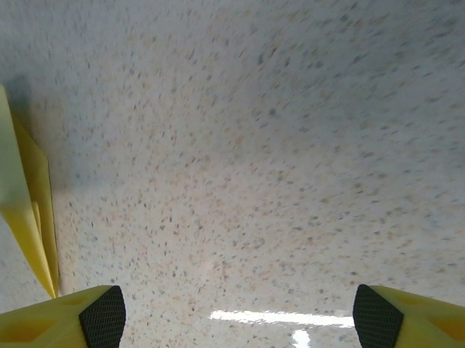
Q: Which way is the yellow paper near (15, 162), left or right of the gripper jaws? Return JSON.
A: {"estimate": "left"}
Q: In gripper-forward terms, how far away is the yellow paper near (15, 162) from the tips in cm? Round it. Return JSON.
A: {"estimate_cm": 18}
